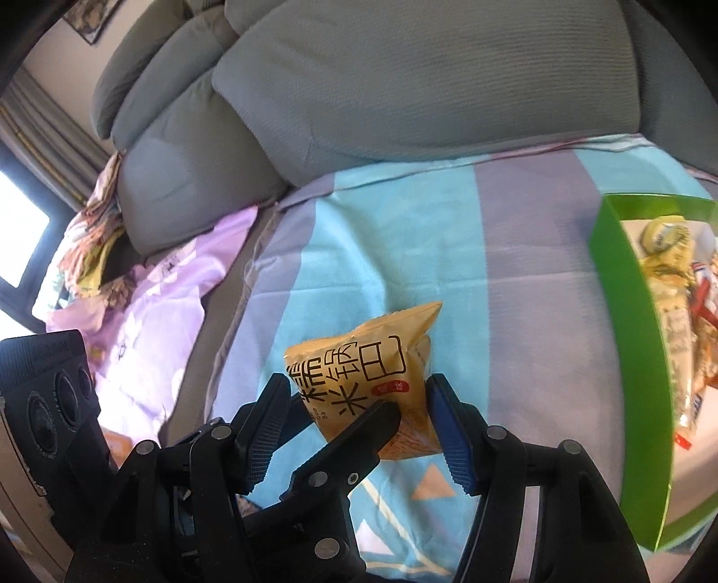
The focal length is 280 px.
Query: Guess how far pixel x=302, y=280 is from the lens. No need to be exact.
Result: 34 cm
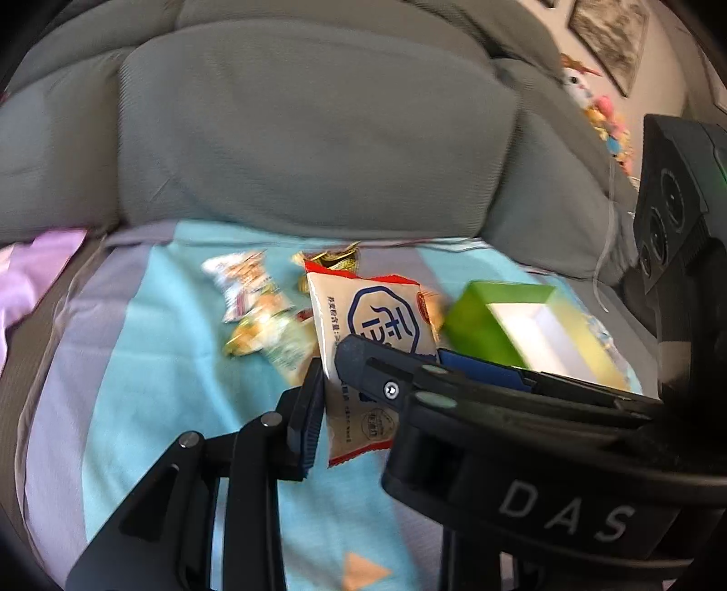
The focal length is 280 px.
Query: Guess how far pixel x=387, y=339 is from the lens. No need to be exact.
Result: 12 cm
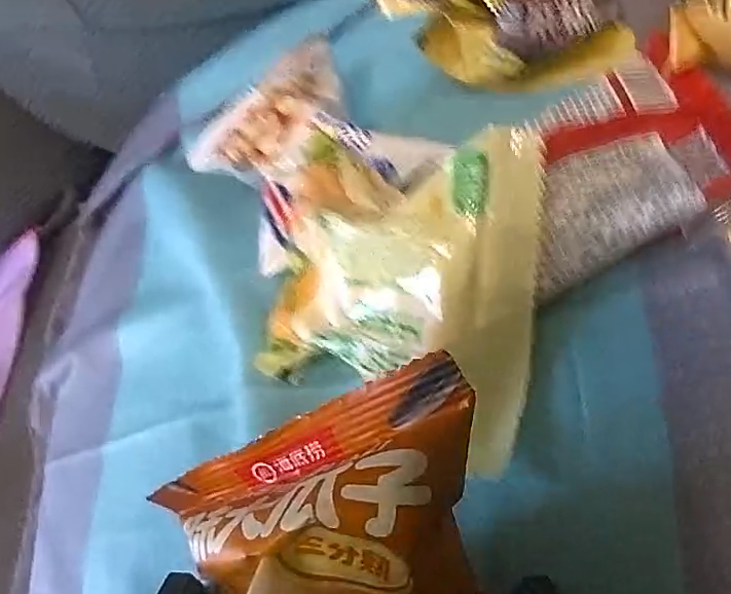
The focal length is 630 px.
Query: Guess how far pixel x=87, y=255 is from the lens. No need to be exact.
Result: 42 cm
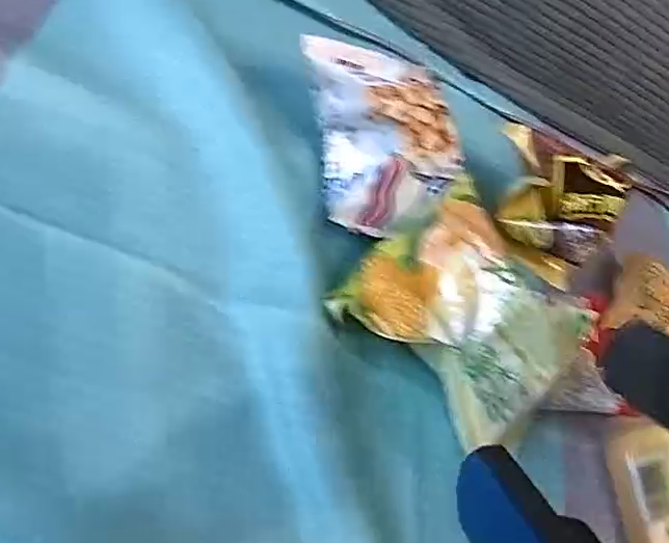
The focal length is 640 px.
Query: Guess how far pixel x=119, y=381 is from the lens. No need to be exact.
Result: 16 cm
